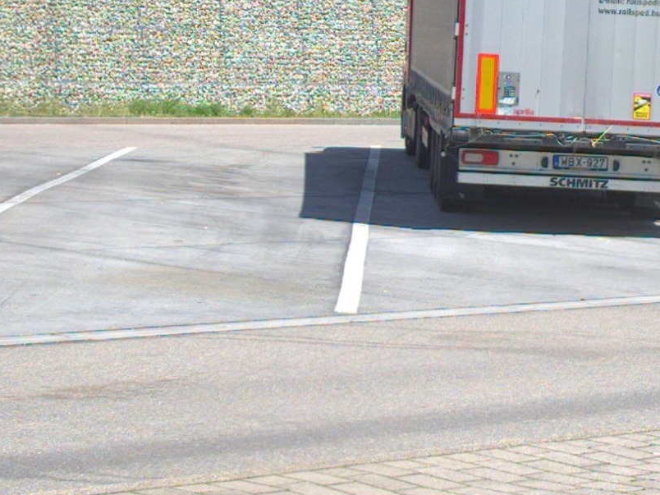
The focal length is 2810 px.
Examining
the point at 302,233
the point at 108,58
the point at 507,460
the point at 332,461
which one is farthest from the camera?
the point at 108,58

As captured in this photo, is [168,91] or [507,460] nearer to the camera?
[507,460]

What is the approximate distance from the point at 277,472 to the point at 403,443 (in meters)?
1.03

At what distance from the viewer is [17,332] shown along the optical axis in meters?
17.3

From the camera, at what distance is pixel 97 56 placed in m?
50.6

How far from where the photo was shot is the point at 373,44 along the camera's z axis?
55.4m

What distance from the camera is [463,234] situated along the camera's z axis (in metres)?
26.0

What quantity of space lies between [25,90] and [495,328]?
32294mm

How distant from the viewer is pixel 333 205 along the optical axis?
29.4 metres

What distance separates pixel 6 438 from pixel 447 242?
44.3 feet

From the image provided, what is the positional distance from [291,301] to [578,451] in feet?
30.2

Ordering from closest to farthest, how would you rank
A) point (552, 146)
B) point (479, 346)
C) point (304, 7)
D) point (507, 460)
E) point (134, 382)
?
point (507, 460) → point (134, 382) → point (479, 346) → point (552, 146) → point (304, 7)

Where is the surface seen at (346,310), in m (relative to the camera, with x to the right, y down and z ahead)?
(0.12, 0.43, 19.10)

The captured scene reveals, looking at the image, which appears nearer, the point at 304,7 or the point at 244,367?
the point at 244,367

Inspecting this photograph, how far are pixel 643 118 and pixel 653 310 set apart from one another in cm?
712

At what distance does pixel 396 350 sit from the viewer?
16342 millimetres

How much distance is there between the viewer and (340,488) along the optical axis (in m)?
9.49

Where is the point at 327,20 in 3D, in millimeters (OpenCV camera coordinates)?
(-58, -4372, 54598)

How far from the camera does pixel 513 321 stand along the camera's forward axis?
18597mm

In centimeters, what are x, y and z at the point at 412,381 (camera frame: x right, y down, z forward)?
(43, 69, 1459)

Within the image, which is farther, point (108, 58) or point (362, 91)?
point (362, 91)

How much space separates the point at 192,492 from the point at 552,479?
1.40m

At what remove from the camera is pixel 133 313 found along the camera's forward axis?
1854 centimetres
